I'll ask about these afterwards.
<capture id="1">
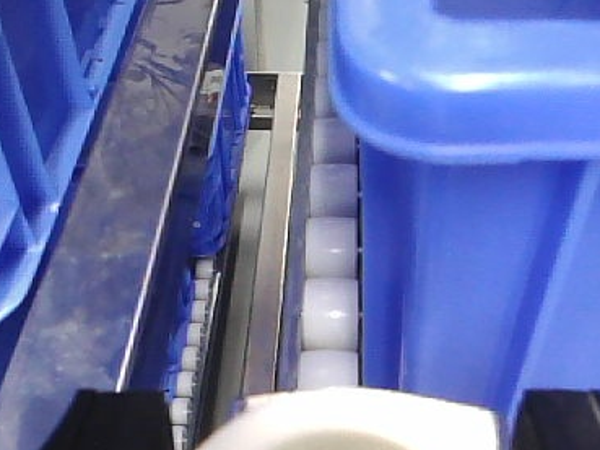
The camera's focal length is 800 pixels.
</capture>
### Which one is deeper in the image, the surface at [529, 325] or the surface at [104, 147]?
the surface at [104, 147]

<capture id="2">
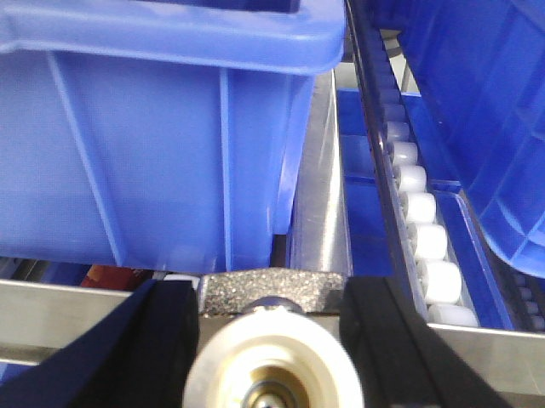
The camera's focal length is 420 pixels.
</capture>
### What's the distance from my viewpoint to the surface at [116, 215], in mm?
242 mm

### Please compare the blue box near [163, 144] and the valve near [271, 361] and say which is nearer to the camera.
the valve

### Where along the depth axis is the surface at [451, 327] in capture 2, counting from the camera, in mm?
241 mm

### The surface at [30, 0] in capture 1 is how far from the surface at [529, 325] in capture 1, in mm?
232 mm

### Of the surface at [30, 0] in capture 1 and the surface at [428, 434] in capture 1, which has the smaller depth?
the surface at [428, 434] in capture 1

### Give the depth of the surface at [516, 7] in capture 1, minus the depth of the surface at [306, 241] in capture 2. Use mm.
173 mm

